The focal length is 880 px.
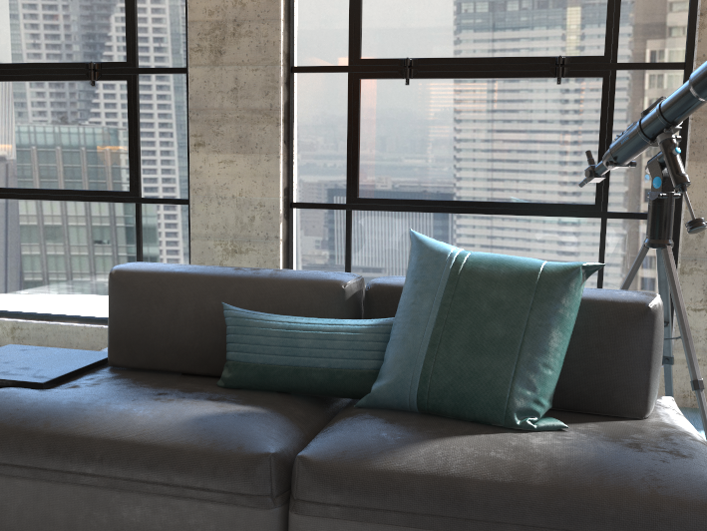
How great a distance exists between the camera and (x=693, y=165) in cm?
368

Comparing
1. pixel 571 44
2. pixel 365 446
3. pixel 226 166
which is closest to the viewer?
pixel 365 446

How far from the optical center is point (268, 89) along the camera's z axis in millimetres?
4122

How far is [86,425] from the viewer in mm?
2194

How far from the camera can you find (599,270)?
3879 mm

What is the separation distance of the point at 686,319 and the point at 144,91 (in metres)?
2.74

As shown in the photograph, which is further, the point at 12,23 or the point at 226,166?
the point at 12,23

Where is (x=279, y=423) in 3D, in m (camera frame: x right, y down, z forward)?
(-0.19, 0.40, 2.22)

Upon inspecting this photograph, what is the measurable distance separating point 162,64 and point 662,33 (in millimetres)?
2288

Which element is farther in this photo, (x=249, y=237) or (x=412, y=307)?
(x=249, y=237)

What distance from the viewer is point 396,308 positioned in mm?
2506

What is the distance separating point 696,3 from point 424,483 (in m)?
2.63

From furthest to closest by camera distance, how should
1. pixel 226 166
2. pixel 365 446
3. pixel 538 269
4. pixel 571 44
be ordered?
pixel 226 166 > pixel 571 44 > pixel 538 269 > pixel 365 446

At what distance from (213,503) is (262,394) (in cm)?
42

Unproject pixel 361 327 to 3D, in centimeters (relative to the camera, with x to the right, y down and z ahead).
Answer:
(2, 17, 240)

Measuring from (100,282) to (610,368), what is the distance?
9.83ft

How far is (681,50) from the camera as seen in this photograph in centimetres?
371

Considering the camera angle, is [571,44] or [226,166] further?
[226,166]

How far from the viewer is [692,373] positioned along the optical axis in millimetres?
3016

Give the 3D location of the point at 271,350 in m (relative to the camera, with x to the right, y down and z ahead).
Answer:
(-0.22, 0.23, 2.42)

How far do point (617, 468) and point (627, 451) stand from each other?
0.29 feet

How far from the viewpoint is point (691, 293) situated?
12.2ft

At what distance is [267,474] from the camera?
6.68 feet
